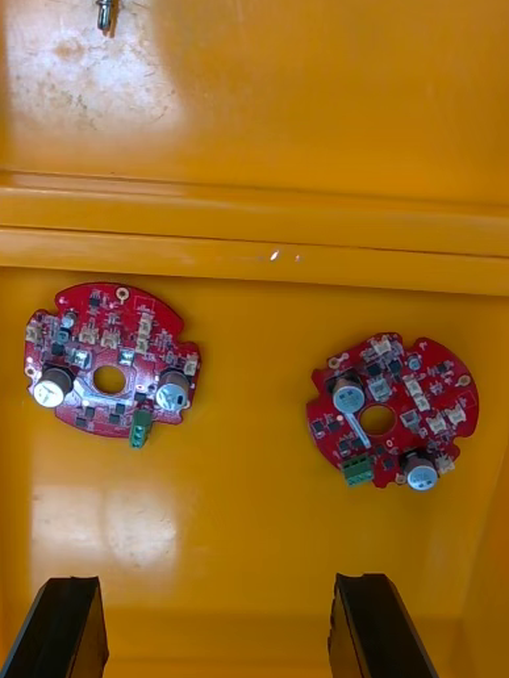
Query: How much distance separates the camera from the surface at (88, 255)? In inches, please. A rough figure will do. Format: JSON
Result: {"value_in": 8}
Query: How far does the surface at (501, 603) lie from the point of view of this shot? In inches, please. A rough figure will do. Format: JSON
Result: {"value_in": 12}
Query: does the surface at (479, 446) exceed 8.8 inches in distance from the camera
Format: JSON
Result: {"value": true}
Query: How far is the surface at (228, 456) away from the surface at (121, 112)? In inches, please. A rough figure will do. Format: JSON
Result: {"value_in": 8}
